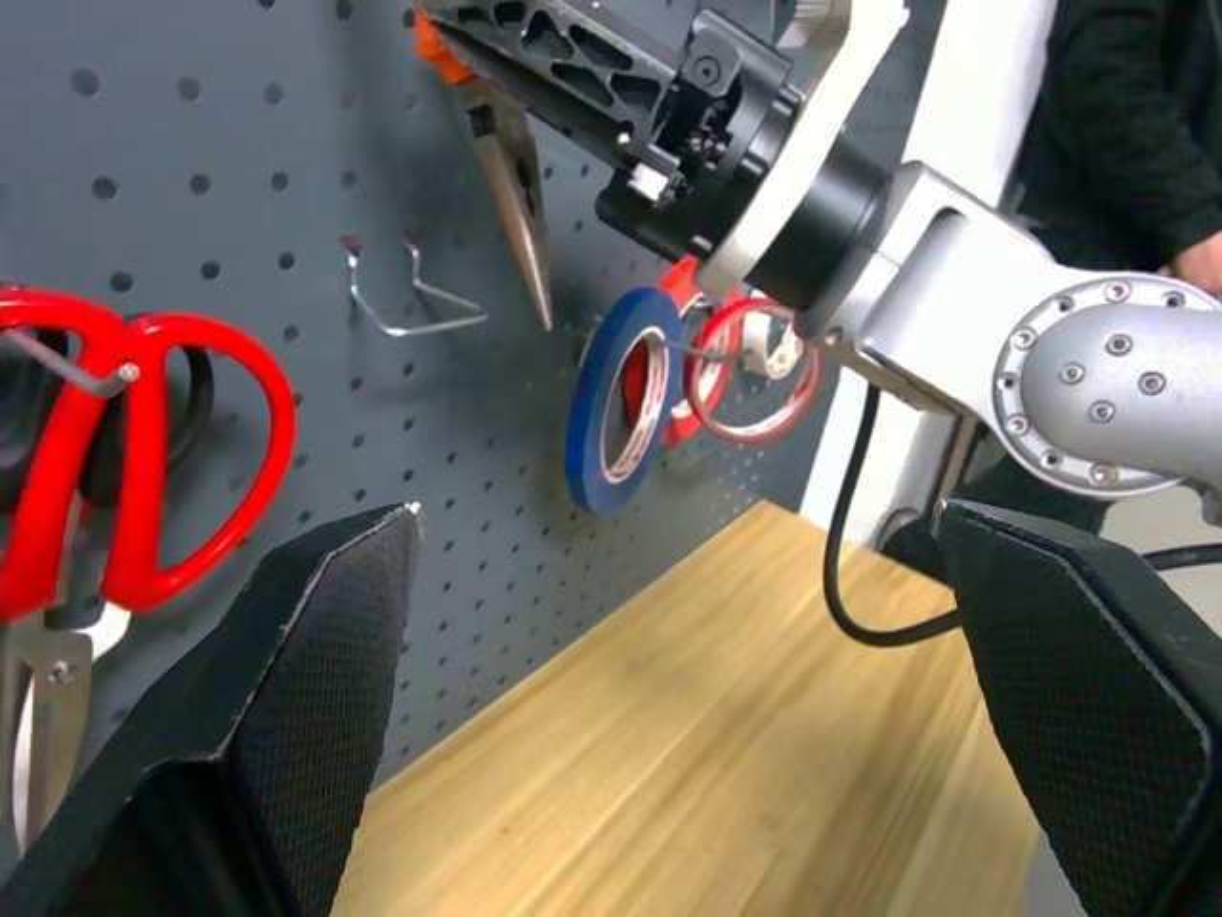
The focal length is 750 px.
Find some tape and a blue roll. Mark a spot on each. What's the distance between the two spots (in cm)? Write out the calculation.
Tape: pixel (680, 421), depth ≈ 44.9 cm
Blue roll: pixel (604, 482), depth ≈ 37.3 cm
Offset in the image plane ≈ 5.7 cm
Depth offset = 44.9 - 37.3 = 7.6 cm
Straight-line distance = √(offset in the image plane² + depth offset²) = √(5.7² + 7.6²) = 9.5 cm
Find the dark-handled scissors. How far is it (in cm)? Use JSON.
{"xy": [86, 449], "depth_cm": 17.3}
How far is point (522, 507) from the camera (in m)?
0.38
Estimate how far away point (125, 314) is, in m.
0.20
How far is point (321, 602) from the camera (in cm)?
7.4
